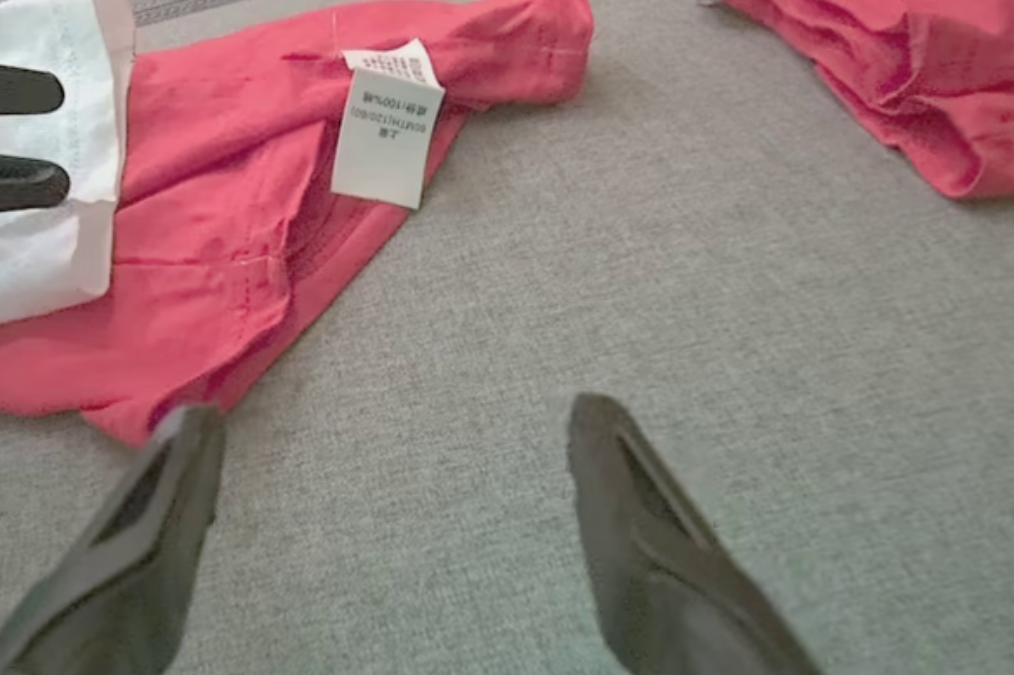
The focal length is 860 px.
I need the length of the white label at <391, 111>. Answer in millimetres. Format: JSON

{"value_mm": 44}

